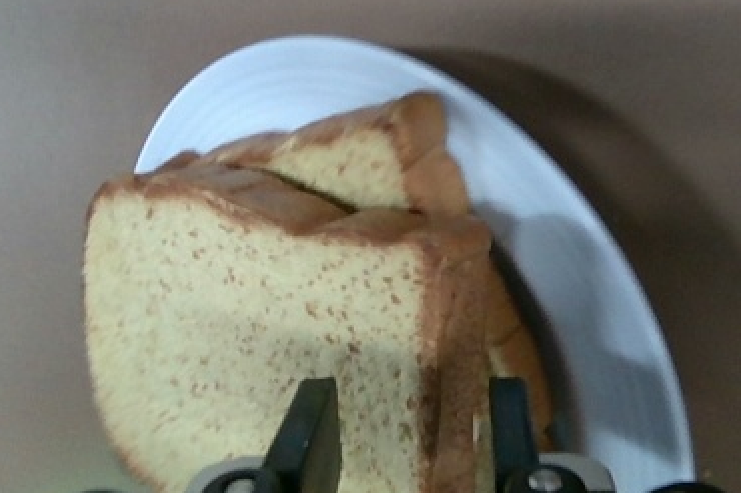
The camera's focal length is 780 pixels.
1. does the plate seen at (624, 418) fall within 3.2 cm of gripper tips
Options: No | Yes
No
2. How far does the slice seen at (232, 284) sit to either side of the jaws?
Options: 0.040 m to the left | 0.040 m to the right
0.040 m to the left
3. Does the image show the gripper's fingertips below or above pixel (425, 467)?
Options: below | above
above
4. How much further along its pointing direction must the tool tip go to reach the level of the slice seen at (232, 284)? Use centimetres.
1.1 cm
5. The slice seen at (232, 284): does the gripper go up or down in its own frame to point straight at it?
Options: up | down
up
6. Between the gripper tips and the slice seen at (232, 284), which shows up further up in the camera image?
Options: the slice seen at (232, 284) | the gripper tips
the slice seen at (232, 284)
